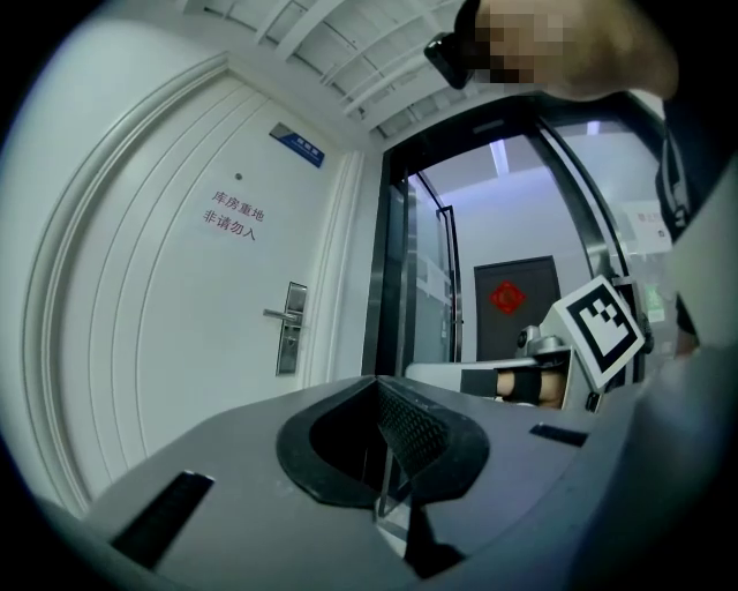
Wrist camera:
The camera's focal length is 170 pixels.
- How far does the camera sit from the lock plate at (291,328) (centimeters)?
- 57.6 centimetres
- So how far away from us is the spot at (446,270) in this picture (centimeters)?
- 135.3 centimetres
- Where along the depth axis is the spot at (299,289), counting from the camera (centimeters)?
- 61.5 centimetres
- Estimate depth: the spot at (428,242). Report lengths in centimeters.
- 111.4 centimetres
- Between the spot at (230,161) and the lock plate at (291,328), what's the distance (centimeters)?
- 64.9 centimetres
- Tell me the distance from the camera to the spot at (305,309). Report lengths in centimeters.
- 62.4 centimetres
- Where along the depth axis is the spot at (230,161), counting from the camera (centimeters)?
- 42.3 centimetres
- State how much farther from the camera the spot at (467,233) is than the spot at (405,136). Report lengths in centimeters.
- 209.0 centimetres
